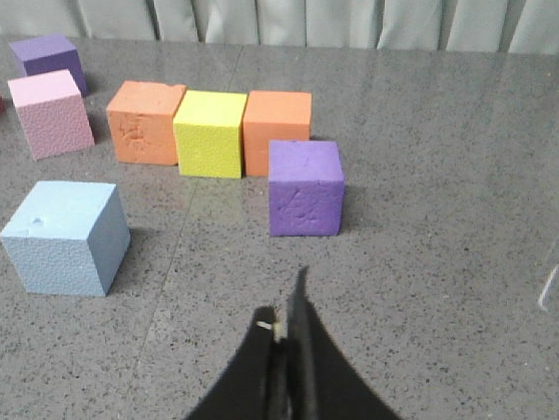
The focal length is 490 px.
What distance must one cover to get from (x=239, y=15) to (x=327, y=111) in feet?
0.773

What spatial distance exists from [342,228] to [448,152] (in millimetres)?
167

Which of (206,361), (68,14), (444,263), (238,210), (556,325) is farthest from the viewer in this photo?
(68,14)

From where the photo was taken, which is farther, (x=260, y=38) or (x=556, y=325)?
(x=260, y=38)

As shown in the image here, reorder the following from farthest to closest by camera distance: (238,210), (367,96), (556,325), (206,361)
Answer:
1. (367,96)
2. (238,210)
3. (556,325)
4. (206,361)

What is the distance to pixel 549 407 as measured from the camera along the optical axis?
0.302 m

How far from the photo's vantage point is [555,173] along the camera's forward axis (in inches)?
19.07

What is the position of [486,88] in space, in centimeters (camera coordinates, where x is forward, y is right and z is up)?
(62.3, 25.9, 15.2)

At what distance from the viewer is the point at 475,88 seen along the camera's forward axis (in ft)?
2.043

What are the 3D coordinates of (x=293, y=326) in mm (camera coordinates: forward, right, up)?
(101, 3, -24)

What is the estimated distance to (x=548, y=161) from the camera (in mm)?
499

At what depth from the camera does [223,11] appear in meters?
0.702

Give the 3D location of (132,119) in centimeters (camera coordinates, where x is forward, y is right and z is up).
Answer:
(45.8, -13.6, 8.4)

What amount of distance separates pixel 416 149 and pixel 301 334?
1.477 ft

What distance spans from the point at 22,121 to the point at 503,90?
0.545 meters

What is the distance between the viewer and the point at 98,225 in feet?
1.129

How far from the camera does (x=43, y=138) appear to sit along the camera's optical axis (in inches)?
19.07

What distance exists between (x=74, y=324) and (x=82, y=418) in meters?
0.073

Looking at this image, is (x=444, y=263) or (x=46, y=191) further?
(x=444, y=263)

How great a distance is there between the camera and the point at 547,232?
421 millimetres

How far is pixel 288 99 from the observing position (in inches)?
18.41

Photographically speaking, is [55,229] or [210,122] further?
[210,122]

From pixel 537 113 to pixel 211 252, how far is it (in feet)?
1.375
